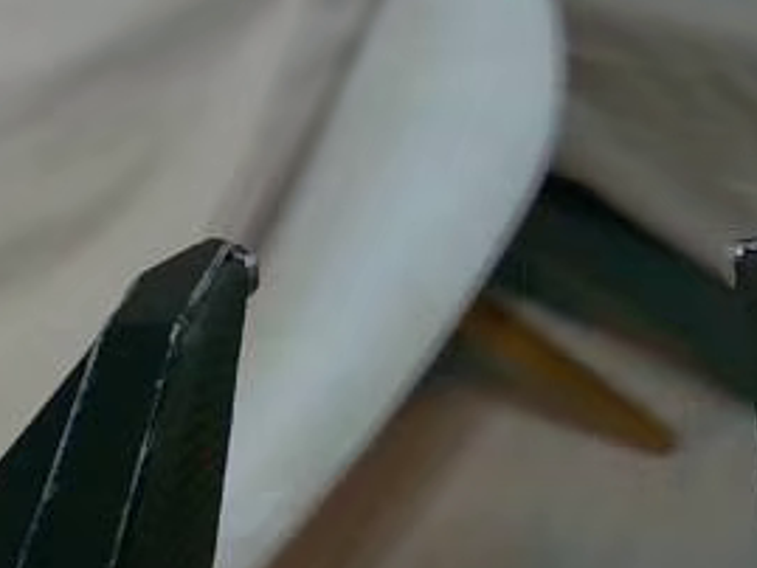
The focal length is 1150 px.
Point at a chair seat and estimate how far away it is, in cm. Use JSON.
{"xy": [415, 161], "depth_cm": 42.2}
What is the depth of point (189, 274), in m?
0.099
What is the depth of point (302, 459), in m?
0.394
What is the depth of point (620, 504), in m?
0.805
